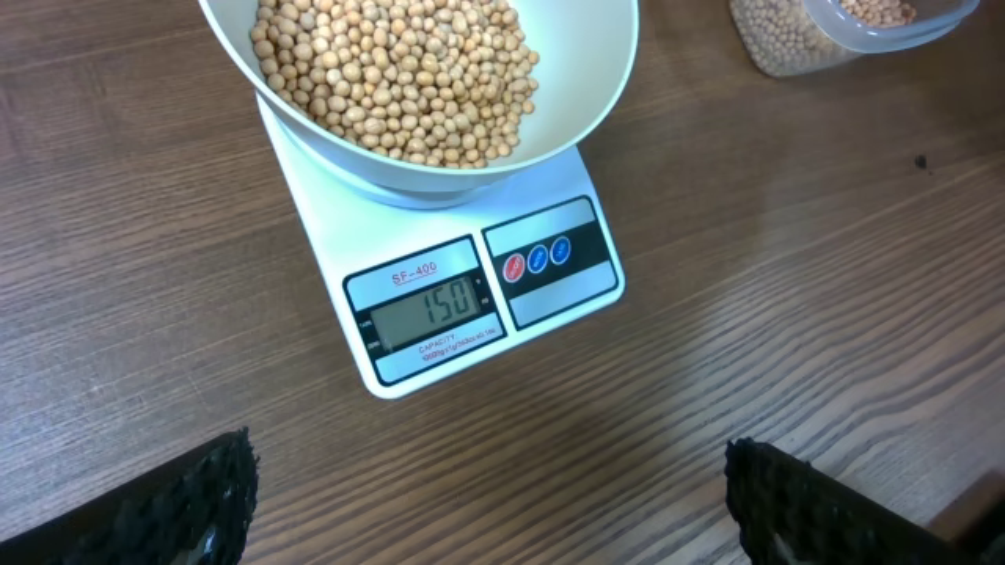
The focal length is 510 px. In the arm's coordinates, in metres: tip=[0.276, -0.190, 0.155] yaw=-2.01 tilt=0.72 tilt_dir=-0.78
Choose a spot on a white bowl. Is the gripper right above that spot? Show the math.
White bowl: pixel (581, 32)
Where the gripper would land: (406, 420)
Error right in the picture: about 0.065 m
Error up in the picture: about 0.180 m
Picture right, in the arm's axes = (cos(yaw), sin(yaw)) = (cos(-2.01), sin(-2.01)) = (-0.425, -0.905)
Picture up, in the arm's axes = (-sin(yaw), cos(yaw)) = (0.905, -0.425)
Move = error right * picture right + error up * picture up = 0.065 * (-0.425, -0.905) + 0.180 * (0.905, -0.425) = (0.135, -0.135) m
New position = tip + move = (0.276, -0.190) + (0.135, -0.135) = (0.411, -0.325) m
Length of the move = sqrt(0.135^2 + (-0.135)^2) = 0.191 m
Lined up (within 0.02 m)? 0.191 >= 0.02, so no
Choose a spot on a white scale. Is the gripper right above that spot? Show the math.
White scale: pixel (459, 275)
Where the gripper would land: (406, 420)
Error right in the picture: about 0.021 m
Error up in the picture: about 0.072 m
Picture right, in the arm's axes = (cos(yaw), sin(yaw)) = (cos(-2.01), sin(-2.01)) = (-0.425, -0.905)
Picture up, in the arm's axes = (-sin(yaw), cos(yaw)) = (0.905, -0.425)
Move = error right * picture right + error up * picture up = 0.021 * (-0.425, -0.905) + 0.072 * (0.905, -0.425) = (0.056, -0.050) m
New position = tip + move = (0.276, -0.190) + (0.056, -0.050) = (0.332, -0.240) m
Length of the move = sqrt(0.056^2 + (-0.050)^2) = 0.075 m
Lined up (within 0.02 m)? 0.075 >= 0.02, so no
